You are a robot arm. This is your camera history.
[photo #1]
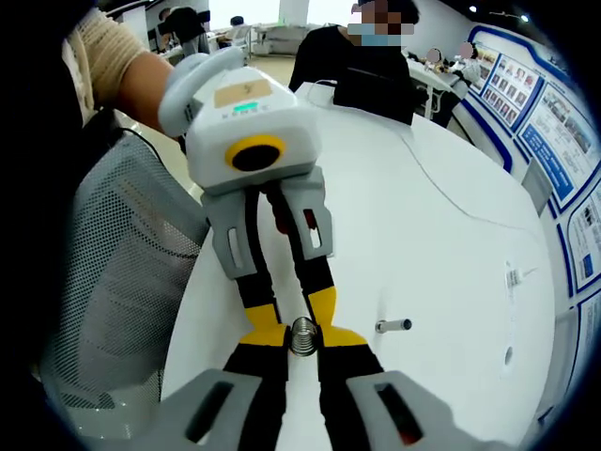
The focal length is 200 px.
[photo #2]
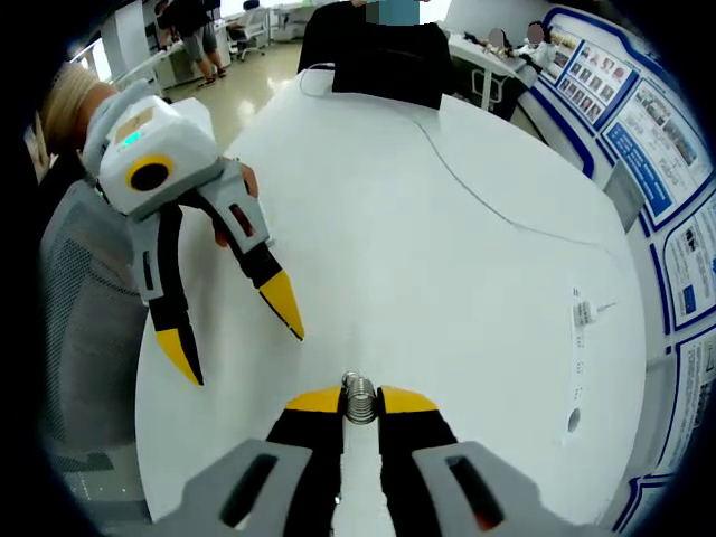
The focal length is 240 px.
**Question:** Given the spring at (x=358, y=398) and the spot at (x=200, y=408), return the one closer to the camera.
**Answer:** The spring at (x=358, y=398), by the look of it.

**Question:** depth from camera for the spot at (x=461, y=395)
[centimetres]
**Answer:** Depth: 20.3 centimetres.

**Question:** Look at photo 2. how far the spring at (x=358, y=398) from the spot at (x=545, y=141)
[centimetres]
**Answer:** I get 334.4 centimetres.

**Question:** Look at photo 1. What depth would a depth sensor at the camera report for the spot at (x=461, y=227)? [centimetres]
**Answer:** About 29.0 centimetres from the camera.

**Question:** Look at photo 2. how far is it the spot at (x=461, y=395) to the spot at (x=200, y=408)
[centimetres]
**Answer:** Roughly 25.9 centimetres in a straight line.

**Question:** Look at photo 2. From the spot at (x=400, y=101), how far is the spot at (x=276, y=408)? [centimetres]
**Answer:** roughly 53.6 centimetres

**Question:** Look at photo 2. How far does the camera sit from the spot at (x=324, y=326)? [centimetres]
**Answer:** 21.2 centimetres, roughly.

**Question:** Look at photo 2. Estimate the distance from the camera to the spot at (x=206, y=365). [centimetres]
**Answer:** I'd say 18.0 centimetres.

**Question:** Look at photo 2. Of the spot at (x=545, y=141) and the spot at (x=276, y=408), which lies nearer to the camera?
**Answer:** Pretty sure it's the spot at (x=276, y=408).

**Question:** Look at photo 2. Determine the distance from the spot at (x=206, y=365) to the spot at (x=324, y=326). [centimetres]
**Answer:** Roughly 12.6 centimetres in a straight line.

